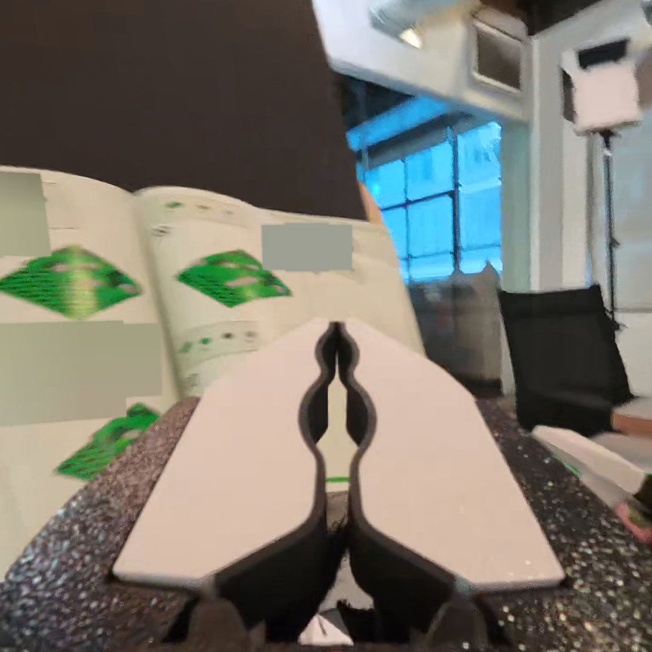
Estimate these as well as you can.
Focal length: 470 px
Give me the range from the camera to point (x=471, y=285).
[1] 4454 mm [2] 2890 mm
1
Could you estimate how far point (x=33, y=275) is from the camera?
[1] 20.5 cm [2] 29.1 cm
1
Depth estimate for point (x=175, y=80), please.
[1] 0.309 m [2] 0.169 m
1
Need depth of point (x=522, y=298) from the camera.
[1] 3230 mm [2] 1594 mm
2
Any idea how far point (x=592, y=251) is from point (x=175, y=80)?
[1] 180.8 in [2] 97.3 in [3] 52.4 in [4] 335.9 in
1
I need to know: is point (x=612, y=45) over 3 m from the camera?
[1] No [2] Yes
1
